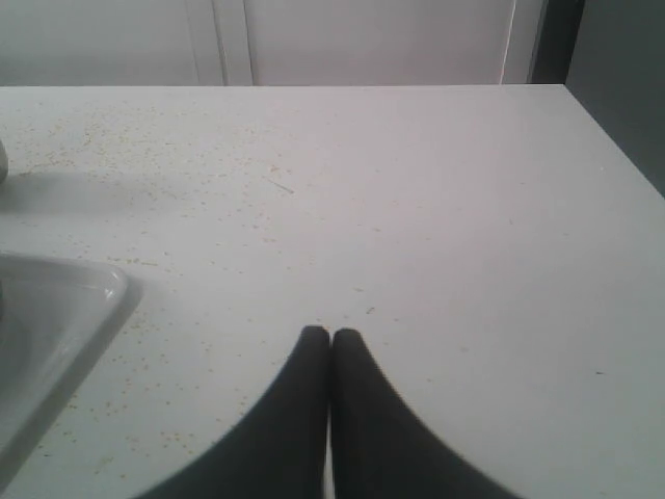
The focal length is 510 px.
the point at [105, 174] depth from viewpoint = 20.3 in
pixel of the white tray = [62, 311]
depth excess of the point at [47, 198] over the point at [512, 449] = 8.6 in
